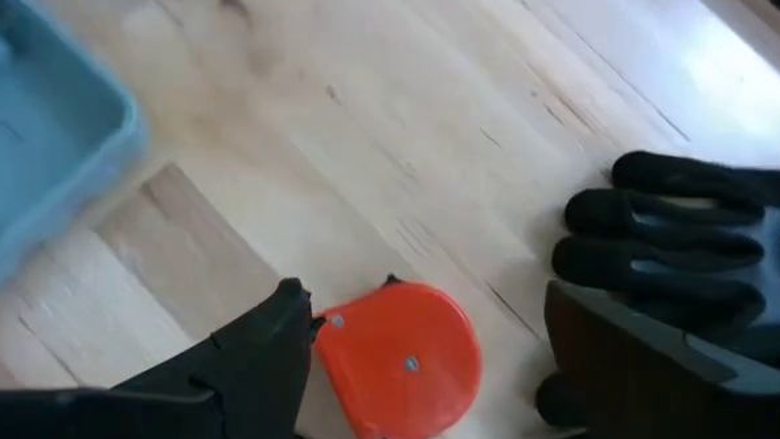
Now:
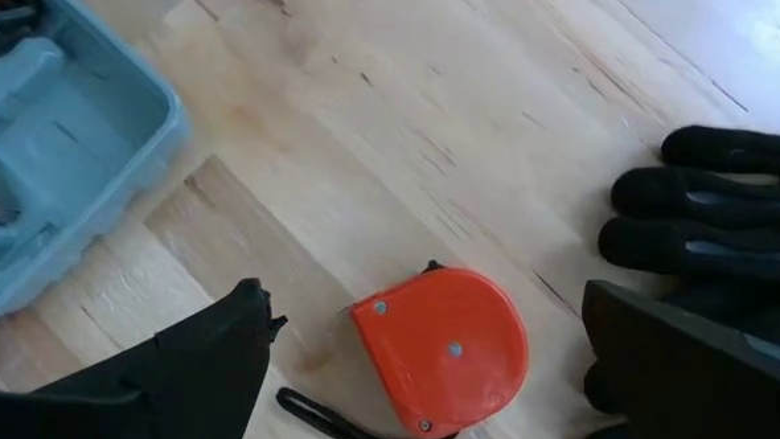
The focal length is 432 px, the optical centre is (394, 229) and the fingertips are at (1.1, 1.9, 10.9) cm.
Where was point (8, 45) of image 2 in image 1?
out of view
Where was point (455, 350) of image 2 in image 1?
[411, 364]
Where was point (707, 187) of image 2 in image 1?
[651, 209]
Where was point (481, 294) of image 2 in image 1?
[438, 308]
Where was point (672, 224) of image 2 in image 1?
[620, 243]
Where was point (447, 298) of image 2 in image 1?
[405, 312]
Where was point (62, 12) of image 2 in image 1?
[12, 7]
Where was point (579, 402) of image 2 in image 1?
[531, 416]
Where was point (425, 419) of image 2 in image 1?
[380, 435]
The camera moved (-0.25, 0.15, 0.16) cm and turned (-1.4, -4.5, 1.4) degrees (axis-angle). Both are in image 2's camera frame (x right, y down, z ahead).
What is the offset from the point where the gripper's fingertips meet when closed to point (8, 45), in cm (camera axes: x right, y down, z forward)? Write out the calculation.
In image 1: out of view, so can't triangulate
Estimated depth ≈ 18.5 cm
Right of the camera ≈ -16.7 cm
Down from the camera ≈ -8.0 cm
From the fingertips = (right, down, depth) − fingertips = (-16.7, -8.0, 18.5) − (1.1, 1.9, 10.9) = (-17.8, -9.9, 7.6) cm
Would closing now pinch that exact spot? no
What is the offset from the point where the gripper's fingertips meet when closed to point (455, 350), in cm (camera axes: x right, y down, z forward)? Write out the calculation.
In image 1: (411, 364)
Lens distortion: small
With the camera's turn undone = (411, 364) rotated by (1.4, 4.5, -1.4) degrees = (448, 352)
Shift in x = 448 − 455 = -7 px, too small to triangulate
Estimated depth ≈ 16.1 cm
Right of the camera = (x − centre x) × depth / focal length = (455 − 394) × 16.1 / 432 = 2.3 cm
Down from the camera = (y − centre y) × depth / focal length = (350 − 229) × 16.1 / 432 = 4.5 cm
From the fingertips = (right, down, depth) − fingertips = (2.3, 4.5, 16.1) − (1.1, 1.9, 10.9) = (1.2, 2.6, 5.2) cm
Would closing now pinch that exact spot? no
